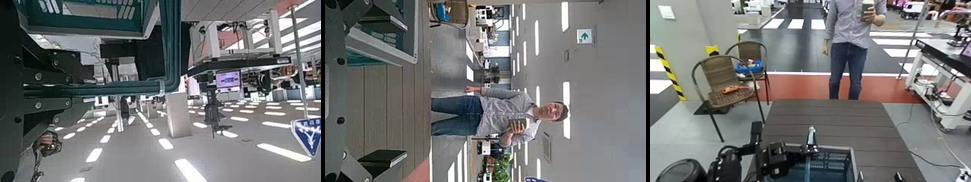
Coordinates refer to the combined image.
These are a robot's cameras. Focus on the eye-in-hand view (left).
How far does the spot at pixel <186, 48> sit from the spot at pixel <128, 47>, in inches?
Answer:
36.9
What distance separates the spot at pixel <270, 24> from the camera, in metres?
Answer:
2.014
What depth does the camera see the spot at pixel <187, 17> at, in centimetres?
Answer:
69.1
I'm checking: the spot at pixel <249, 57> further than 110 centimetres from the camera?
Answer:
Yep.
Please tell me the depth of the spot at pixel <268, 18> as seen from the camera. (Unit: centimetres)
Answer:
203.3
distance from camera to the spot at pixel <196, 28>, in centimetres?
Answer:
228.0
